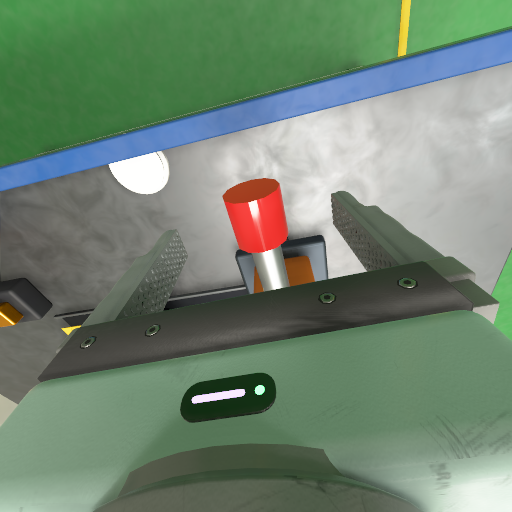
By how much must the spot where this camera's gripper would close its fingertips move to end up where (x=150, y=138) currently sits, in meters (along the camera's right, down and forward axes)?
(-0.160, -0.157, 0.201)

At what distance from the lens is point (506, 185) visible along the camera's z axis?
43.8 centimetres

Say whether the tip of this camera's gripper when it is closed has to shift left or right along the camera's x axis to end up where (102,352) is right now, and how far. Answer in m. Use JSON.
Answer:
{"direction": "left", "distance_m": 0.042}

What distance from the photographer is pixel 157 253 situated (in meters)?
0.152

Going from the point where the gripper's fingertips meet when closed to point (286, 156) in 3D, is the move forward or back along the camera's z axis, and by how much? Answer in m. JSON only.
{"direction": "forward", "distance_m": 0.231}

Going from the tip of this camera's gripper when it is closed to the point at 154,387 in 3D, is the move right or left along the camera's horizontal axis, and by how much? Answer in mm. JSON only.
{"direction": "left", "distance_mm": 22}

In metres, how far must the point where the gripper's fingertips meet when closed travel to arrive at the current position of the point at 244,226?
0.035

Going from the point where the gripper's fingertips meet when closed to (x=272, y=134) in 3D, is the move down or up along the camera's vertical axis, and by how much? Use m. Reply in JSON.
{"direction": "up", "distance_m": 0.168}

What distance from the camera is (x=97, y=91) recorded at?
1.088m

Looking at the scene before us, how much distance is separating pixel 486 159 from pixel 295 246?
0.338 m

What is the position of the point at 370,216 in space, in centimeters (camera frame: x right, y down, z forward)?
(5.7, -2.0, 12.7)

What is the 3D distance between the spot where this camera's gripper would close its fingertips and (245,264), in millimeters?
332

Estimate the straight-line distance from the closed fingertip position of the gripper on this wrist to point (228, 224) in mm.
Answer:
316

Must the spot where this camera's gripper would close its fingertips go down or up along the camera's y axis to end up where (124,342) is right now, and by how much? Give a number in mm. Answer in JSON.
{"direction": "down", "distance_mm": 46}

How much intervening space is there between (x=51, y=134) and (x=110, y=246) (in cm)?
108.5

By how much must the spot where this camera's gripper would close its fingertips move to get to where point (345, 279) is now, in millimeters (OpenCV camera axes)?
(26, 28, -111)

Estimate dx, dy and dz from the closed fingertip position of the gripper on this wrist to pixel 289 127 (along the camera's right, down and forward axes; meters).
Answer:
(0.052, -0.176, 0.205)

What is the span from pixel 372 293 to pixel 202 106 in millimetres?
1270

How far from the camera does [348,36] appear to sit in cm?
96.8

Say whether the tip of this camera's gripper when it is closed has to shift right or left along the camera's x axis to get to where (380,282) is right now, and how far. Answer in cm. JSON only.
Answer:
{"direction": "right", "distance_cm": 3.4}
